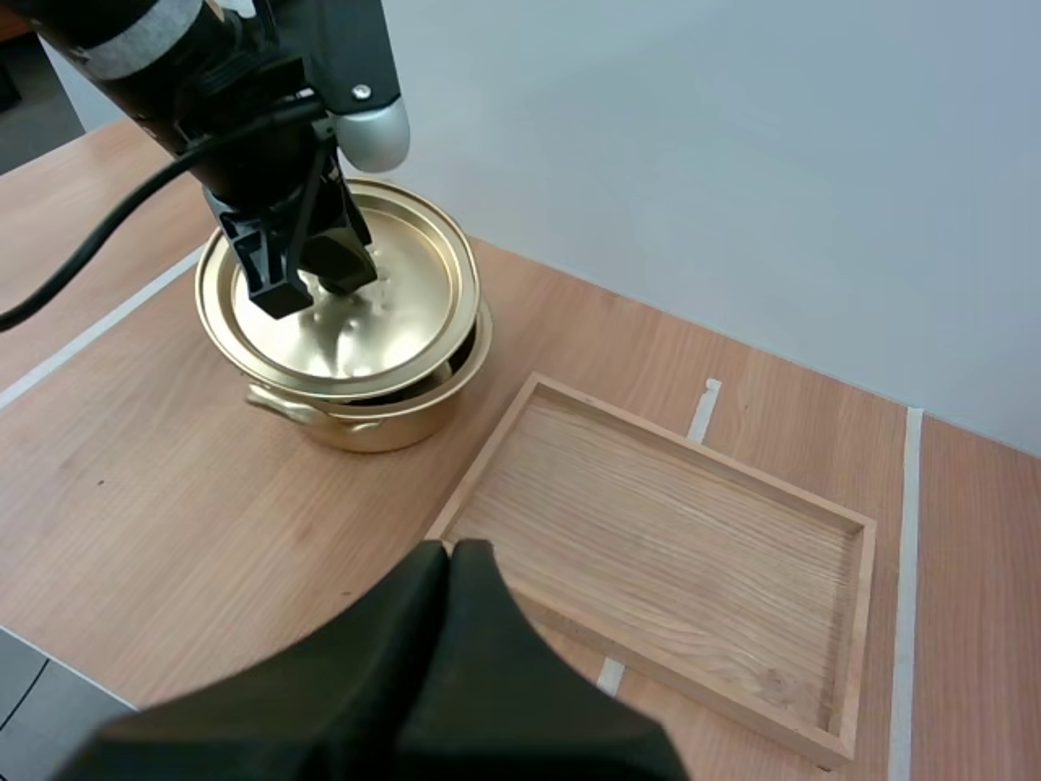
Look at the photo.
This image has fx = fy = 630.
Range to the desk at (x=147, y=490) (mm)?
398mm

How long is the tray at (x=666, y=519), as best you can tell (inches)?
10.1in

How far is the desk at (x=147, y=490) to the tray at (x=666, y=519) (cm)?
33.6cm

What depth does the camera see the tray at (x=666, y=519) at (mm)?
420mm

